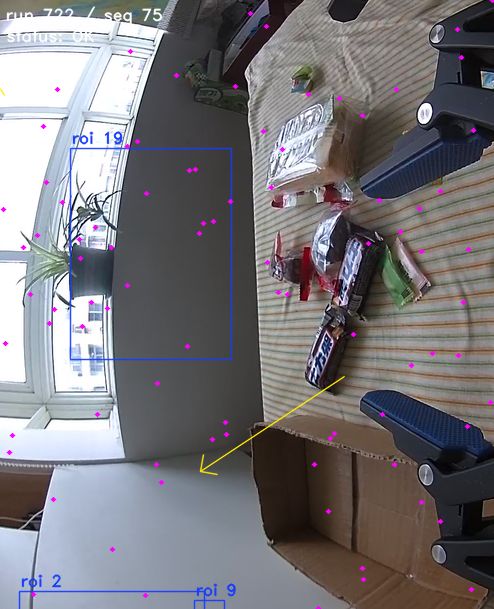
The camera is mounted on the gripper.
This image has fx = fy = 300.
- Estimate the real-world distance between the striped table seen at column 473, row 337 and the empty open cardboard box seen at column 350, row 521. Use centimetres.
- 22.6 centimetres
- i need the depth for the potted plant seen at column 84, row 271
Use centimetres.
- 71.1 centimetres
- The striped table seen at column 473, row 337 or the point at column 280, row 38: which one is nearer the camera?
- the striped table seen at column 473, row 337
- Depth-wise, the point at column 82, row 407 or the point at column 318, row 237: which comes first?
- the point at column 318, row 237
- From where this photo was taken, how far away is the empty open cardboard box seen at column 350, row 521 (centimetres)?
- 24.2 centimetres
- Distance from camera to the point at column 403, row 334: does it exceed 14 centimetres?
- yes
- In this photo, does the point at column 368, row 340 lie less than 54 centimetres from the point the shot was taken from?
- yes
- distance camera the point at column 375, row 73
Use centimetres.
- 21.6 centimetres
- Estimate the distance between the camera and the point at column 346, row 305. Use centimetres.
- 24.6 centimetres
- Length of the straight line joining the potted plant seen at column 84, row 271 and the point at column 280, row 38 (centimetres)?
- 68.7 centimetres
